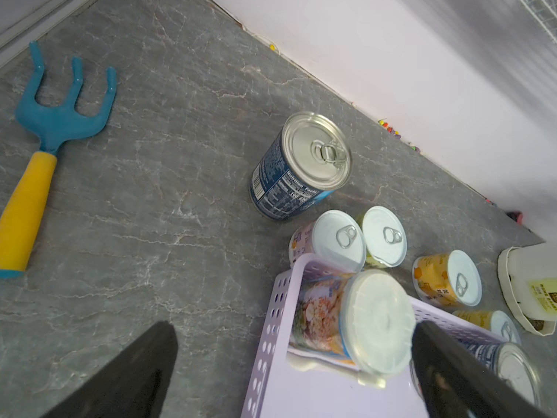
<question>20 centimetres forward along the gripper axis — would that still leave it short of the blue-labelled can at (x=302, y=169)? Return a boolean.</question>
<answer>False</answer>
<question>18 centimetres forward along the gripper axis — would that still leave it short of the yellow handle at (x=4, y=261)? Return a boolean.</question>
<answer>False</answer>
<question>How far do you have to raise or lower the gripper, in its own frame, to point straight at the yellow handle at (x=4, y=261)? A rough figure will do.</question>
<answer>Down: 4 centimetres.</answer>
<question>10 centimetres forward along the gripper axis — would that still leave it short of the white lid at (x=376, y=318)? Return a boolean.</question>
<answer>False</answer>
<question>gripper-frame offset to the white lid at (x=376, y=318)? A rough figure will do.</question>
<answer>Right: 6 centimetres, down: 7 centimetres, forward: 6 centimetres.</answer>
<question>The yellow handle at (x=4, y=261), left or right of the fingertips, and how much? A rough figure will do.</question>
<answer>Left: 22 centimetres.</answer>
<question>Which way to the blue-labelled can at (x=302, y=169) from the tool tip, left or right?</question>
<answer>Right.</answer>
